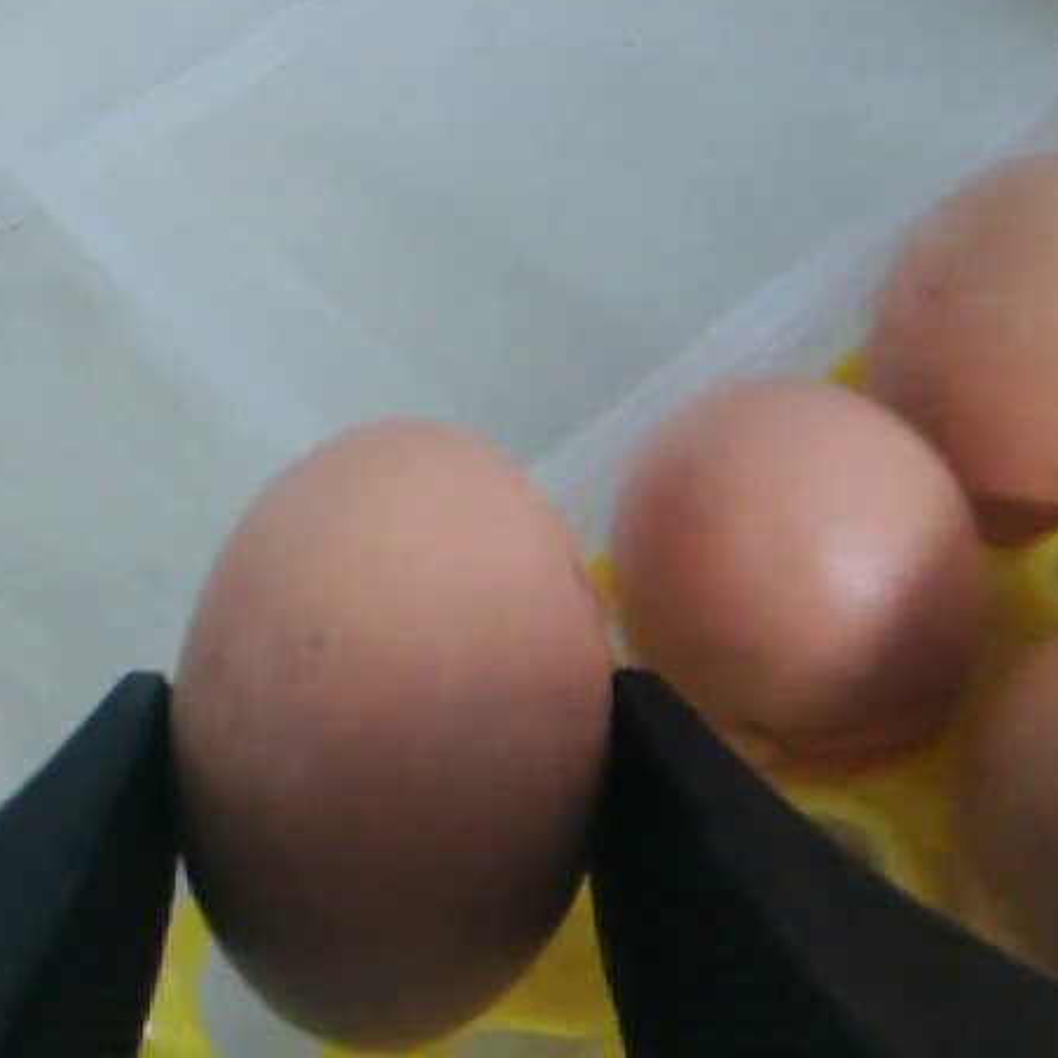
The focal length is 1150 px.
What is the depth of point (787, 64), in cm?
29.8
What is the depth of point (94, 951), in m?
0.089
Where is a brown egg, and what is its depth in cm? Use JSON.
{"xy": [389, 724], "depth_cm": 9.4}
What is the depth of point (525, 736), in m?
0.097
